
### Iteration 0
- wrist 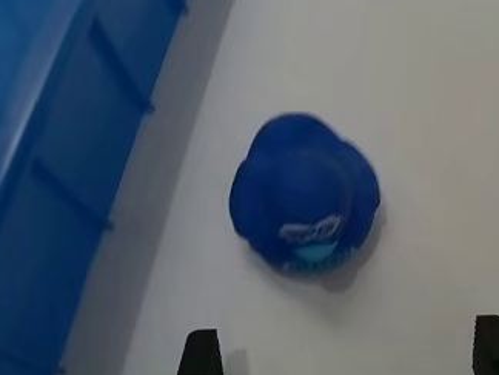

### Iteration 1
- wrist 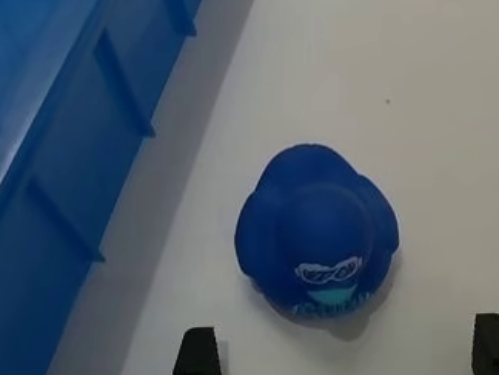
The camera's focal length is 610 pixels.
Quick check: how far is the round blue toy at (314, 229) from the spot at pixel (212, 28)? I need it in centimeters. Measured in 3D, the distance from the round blue toy at (314, 229) to the spot at pixel (212, 28) is 12.2 cm.
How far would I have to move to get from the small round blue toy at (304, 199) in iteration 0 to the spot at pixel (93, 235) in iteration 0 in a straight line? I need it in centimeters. Measured in 3D, the distance from the small round blue toy at (304, 199) in iteration 0 to the spot at pixel (93, 235) in iteration 0 is 8.0 cm.
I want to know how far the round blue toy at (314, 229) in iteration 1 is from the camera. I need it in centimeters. In camera coordinates, the round blue toy at (314, 229) in iteration 1 has a depth of 15.0 cm.
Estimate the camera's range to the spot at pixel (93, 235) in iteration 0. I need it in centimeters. The camera depth at the spot at pixel (93, 235) in iteration 0 is 20.8 cm.
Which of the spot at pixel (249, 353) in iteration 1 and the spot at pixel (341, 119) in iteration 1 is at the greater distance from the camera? Comparing the spot at pixel (341, 119) in iteration 1 and the spot at pixel (249, 353) in iteration 1, the more distant object is the spot at pixel (341, 119) in iteration 1.
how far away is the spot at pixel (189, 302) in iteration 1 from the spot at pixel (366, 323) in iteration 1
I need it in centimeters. The spot at pixel (189, 302) in iteration 1 lies at a distance from the spot at pixel (366, 323) in iteration 1 of about 5.4 cm.
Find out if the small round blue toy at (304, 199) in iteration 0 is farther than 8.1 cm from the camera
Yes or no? Yes
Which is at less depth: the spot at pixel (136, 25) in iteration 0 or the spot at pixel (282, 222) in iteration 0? Depth-wise, of the spot at pixel (136, 25) in iteration 0 and the spot at pixel (282, 222) in iteration 0, the nearer is the spot at pixel (282, 222) in iteration 0.
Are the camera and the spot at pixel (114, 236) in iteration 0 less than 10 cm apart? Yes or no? No
